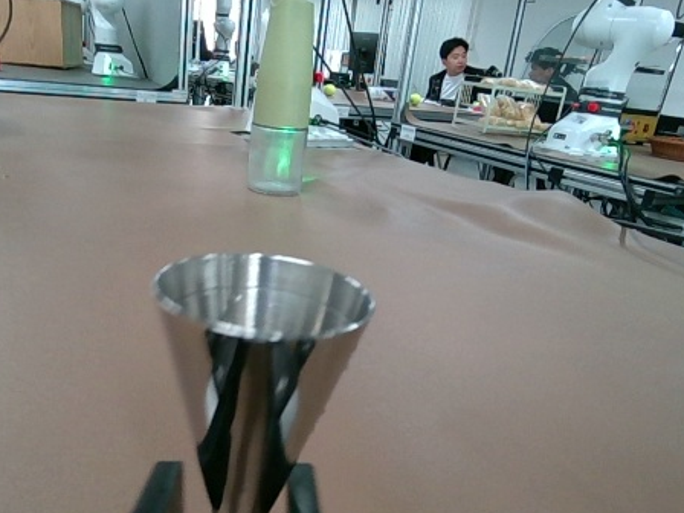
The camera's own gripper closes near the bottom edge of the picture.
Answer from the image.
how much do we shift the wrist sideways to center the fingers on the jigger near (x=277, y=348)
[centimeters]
It's 1.2 cm to the right.
